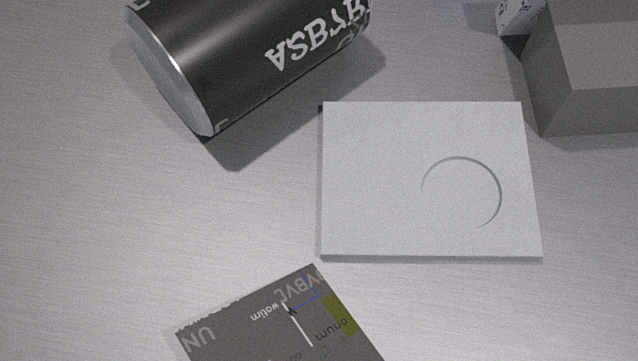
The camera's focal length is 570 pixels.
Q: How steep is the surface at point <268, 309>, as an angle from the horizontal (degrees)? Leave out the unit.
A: 29
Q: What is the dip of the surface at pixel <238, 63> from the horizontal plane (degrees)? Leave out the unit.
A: 59
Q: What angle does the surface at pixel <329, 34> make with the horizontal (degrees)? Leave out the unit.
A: 80
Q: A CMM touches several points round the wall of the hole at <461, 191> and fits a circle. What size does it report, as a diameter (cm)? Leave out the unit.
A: 4
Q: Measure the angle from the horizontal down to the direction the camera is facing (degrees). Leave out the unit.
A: 66
